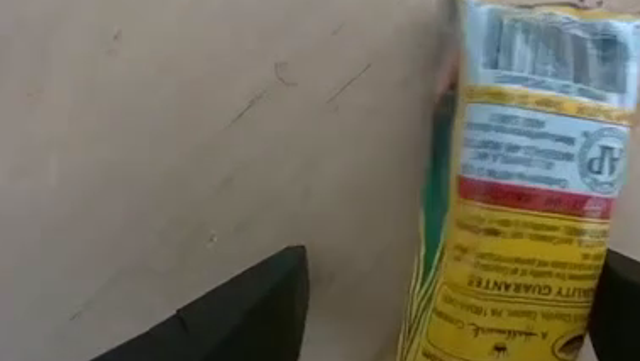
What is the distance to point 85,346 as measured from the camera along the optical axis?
112mm

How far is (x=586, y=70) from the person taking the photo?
7.9cm

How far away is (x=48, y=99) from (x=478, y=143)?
0.079m

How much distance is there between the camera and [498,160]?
81 millimetres

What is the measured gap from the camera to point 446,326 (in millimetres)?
87

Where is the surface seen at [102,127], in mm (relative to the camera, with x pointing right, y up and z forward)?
(-40, 10, 108)

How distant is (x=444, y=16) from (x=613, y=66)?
34 mm

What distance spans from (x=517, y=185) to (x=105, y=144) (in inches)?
2.96

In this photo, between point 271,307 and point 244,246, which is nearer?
point 271,307

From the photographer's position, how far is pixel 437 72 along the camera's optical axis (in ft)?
0.334

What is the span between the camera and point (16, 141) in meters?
0.110

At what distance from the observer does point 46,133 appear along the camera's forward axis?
109 millimetres

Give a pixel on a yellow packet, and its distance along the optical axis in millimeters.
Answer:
(518, 249), 82 millimeters

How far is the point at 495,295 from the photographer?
8.3cm

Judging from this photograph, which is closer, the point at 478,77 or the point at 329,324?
the point at 478,77

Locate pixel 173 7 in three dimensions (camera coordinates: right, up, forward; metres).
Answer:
(-0.027, 0.032, 0.105)

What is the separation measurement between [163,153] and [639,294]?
0.284 ft
